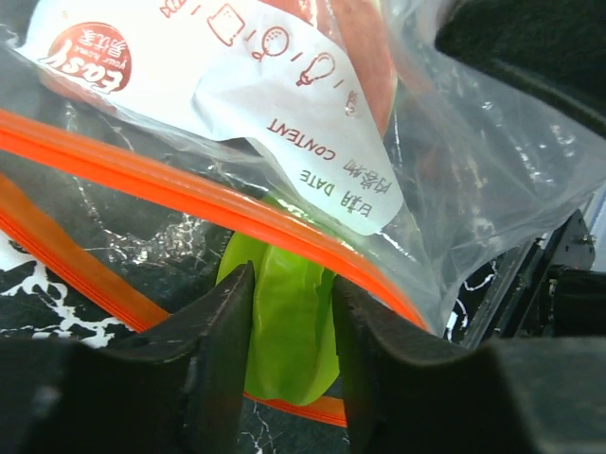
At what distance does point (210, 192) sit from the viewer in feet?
0.348

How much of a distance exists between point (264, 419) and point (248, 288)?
3.43 inches

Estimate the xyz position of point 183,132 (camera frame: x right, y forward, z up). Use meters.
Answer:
(-0.037, 0.121, 0.031)

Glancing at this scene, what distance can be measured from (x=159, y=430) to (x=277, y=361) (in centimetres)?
8.0

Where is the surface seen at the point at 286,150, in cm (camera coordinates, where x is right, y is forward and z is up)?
(-0.3, 12.1, 2.6)

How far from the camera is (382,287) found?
4.95 inches

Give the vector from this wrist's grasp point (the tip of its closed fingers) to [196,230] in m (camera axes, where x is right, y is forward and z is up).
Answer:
(-0.042, 0.012, 0.019)

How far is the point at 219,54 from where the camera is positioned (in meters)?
0.116

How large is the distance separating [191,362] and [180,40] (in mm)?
98

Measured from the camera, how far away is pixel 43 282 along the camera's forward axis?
0.131 m

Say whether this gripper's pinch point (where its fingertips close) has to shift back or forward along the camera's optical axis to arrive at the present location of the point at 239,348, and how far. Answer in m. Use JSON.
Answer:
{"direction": "back", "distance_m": 0.038}

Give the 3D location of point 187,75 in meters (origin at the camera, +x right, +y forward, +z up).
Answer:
(-0.034, 0.116, 0.049)

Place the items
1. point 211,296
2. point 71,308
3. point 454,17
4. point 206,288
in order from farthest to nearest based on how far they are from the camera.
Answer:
point 206,288
point 71,308
point 211,296
point 454,17

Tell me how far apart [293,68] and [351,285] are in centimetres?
7.2

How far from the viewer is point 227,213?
10.8 centimetres

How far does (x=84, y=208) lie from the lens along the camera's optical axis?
0.453ft

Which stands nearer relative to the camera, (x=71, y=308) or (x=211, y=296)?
(x=211, y=296)

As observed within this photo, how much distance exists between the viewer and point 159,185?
10.4cm

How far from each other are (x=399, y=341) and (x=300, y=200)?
63mm

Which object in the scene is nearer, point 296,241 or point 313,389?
point 296,241

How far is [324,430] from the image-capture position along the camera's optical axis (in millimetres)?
198

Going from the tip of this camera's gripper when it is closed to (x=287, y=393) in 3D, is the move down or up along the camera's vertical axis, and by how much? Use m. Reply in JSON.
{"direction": "down", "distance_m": 0.042}

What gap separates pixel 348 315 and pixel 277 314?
41 mm

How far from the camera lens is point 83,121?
13.8 cm

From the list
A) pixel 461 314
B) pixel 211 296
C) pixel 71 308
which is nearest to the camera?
pixel 211 296

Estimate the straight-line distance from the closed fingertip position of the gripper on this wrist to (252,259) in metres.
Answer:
0.017
